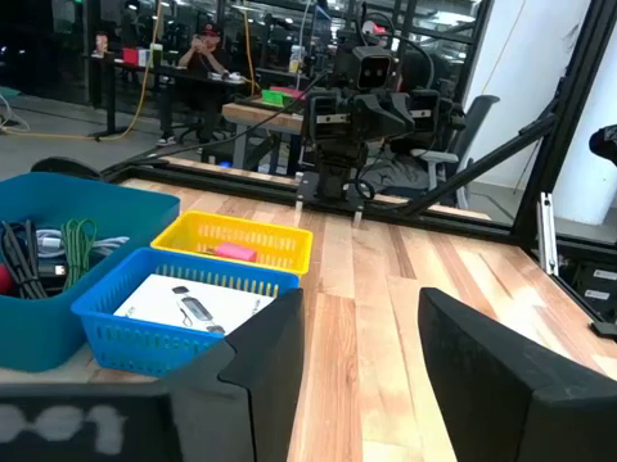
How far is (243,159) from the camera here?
2250mm

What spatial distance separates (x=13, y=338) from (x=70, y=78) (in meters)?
5.484

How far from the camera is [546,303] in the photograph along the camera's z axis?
0.555 meters

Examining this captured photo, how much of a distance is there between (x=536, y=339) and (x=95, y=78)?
17.764 ft

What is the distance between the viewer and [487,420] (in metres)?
0.068

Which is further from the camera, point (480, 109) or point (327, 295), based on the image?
point (480, 109)

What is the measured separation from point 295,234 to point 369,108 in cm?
18.7

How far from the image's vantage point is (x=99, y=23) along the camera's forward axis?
4236 mm

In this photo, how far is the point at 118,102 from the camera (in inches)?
187.41

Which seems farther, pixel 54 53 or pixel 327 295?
pixel 54 53

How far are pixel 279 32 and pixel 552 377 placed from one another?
4.087 meters

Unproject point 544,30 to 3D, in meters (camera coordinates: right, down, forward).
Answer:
(2.178, -1.857, 3.723)

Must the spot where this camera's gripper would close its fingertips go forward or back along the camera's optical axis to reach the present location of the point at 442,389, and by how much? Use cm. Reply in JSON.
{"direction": "back", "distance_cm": 2.1}

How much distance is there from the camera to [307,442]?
29.0cm

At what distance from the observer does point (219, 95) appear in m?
4.052

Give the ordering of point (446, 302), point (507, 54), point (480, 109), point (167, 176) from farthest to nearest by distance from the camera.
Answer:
point (507, 54)
point (480, 109)
point (167, 176)
point (446, 302)

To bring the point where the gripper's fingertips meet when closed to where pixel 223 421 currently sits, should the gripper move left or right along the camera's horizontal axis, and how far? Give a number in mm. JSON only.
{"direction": "left", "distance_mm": 25}

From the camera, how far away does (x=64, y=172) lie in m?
0.638

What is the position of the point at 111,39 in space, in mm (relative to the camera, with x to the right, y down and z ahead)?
(-1967, -1921, 4245)

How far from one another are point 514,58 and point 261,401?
4.541 m

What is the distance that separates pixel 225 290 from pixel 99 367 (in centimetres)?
11.6

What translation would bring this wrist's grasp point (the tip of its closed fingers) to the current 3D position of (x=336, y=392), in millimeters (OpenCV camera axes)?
(8, 113, 232)

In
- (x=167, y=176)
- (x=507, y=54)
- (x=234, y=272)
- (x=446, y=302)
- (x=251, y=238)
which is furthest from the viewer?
(x=507, y=54)

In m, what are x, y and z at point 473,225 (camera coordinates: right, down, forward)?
(0.321, -0.011, 0.793)

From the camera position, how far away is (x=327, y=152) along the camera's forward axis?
71.6 centimetres

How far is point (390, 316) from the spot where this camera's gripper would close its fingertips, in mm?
370
